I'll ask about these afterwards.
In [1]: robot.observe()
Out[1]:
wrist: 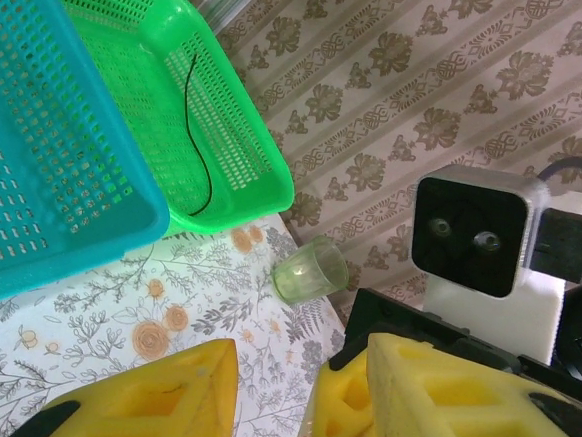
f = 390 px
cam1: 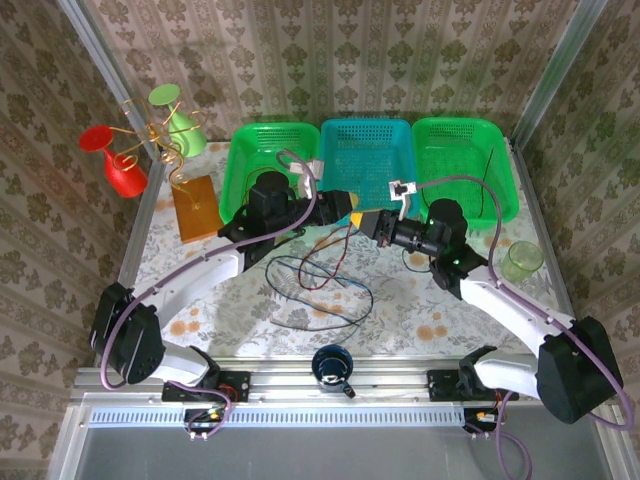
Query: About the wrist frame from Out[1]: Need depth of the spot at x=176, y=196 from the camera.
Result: The estimated depth of the spot at x=176, y=196 from the camera is 504 mm.
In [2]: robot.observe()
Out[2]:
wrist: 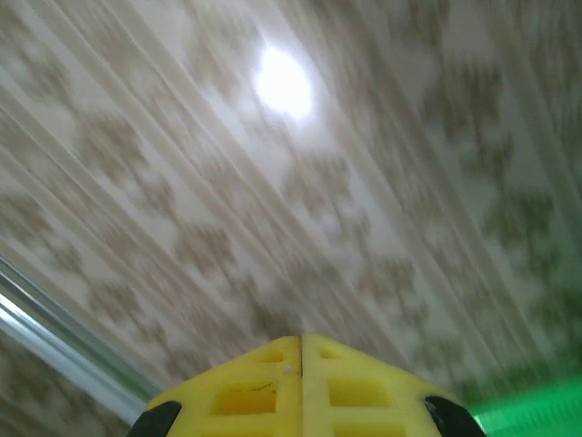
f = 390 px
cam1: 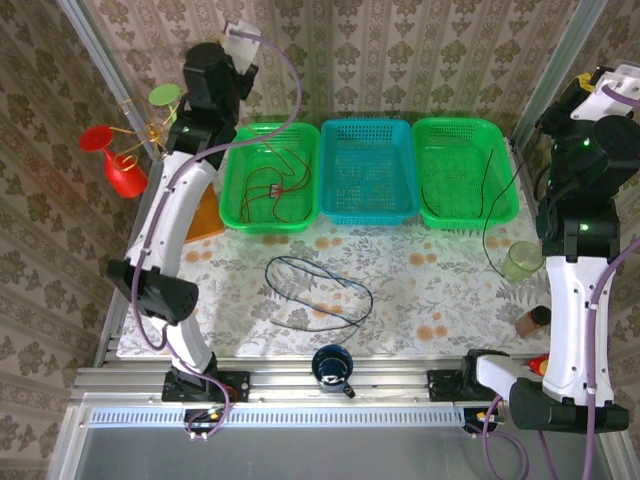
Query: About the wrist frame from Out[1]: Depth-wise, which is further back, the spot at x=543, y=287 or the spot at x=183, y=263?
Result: Of the spot at x=543, y=287 and the spot at x=183, y=263, the one sitting further away is the spot at x=183, y=263.
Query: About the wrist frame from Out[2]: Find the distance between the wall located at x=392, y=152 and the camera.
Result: The image puts the wall located at x=392, y=152 at a depth of 342 mm.
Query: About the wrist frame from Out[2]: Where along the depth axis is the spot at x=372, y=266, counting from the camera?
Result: The image puts the spot at x=372, y=266 at a depth of 408 mm.
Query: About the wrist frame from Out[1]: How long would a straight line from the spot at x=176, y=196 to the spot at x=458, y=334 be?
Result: Measured point to point, the spot at x=176, y=196 and the spot at x=458, y=334 are 419 mm apart.
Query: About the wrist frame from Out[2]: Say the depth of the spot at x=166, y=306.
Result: The z-distance from the camera to the spot at x=166, y=306 is 456 mm.
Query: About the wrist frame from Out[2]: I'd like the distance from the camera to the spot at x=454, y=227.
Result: The depth at the spot at x=454, y=227 is 376 mm.
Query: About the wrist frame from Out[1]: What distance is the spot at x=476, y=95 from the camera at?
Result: The spot at x=476, y=95 is at a depth of 572 mm.
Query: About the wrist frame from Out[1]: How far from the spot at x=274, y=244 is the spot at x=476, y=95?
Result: The segment joining the spot at x=476, y=95 and the spot at x=274, y=244 has a length of 383 mm.
